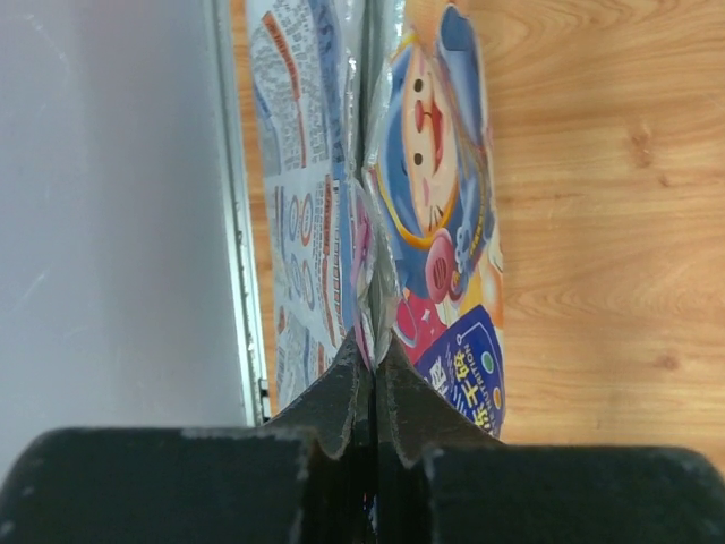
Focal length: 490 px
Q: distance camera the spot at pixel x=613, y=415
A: roughly 39.5 cm
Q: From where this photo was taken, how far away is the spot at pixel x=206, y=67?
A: roughly 44.8 cm
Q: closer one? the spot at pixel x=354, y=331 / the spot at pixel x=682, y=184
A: the spot at pixel x=354, y=331
